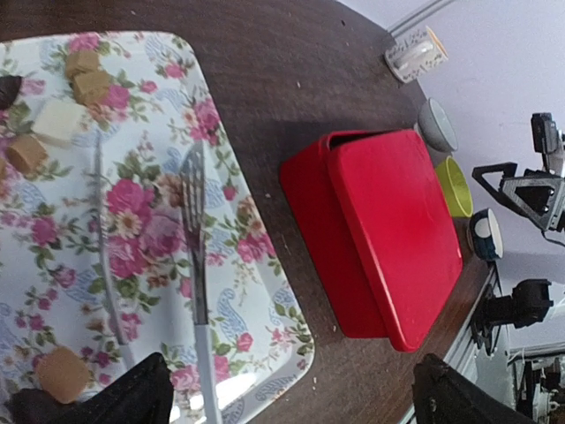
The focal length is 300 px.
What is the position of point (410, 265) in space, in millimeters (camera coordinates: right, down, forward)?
(102, 38, 239)

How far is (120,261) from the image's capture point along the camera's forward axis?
15.6 centimetres

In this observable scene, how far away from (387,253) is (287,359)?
112 millimetres

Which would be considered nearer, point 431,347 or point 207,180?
point 207,180

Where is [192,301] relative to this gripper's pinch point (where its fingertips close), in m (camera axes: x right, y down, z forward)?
(-0.062, -0.003, 0.082)

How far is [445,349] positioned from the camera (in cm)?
38.4

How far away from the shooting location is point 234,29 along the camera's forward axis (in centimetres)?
28.3

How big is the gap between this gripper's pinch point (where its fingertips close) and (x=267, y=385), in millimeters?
115

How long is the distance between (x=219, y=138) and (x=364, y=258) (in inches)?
5.54

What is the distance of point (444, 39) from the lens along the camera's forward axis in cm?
64.5

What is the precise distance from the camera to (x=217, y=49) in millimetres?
259

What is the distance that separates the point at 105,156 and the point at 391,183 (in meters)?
0.223

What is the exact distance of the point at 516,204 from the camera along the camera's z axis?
0.901 ft

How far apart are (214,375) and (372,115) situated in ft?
1.335

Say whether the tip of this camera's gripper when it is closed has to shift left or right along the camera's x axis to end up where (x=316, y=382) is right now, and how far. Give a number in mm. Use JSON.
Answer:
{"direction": "right", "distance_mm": 21}

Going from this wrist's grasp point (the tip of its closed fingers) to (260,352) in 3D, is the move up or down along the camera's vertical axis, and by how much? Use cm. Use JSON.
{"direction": "down", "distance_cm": 4.2}

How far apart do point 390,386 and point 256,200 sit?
246 mm

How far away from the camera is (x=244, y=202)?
0.706 ft

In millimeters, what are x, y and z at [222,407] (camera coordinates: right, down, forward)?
(-45, 123, 167)

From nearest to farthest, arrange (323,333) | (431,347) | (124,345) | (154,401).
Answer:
1. (154,401)
2. (124,345)
3. (323,333)
4. (431,347)

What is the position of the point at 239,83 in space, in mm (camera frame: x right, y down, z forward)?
(-49, -133, 265)

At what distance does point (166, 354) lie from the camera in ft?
0.515

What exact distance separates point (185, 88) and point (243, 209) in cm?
11.4

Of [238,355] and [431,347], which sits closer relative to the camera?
[238,355]

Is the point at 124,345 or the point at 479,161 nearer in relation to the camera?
the point at 124,345

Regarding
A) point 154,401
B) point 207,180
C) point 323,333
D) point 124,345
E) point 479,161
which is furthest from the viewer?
point 479,161

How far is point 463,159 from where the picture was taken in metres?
0.704
